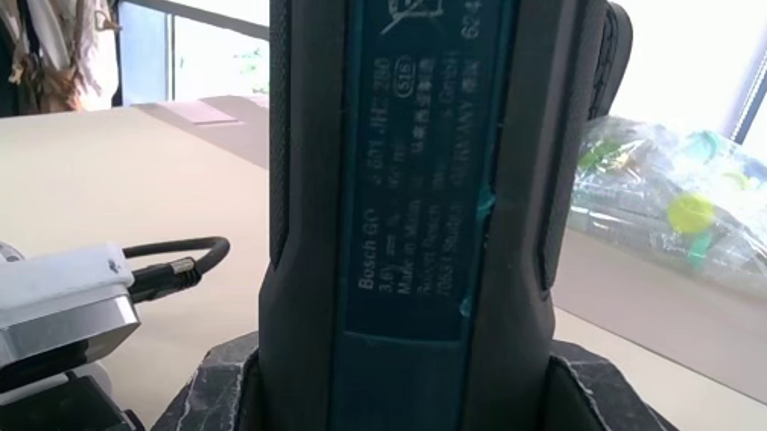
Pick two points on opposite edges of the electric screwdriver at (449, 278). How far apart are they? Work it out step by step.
Real span: about 3.2 cm
Edges: (268, 273), (551, 282)
Span in pixels = sqrt((551 - 268)^2 + (282 - 273)^2) = 283 px
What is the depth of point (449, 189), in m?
0.060
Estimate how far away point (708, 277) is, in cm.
49.6
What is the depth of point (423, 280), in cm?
6.3
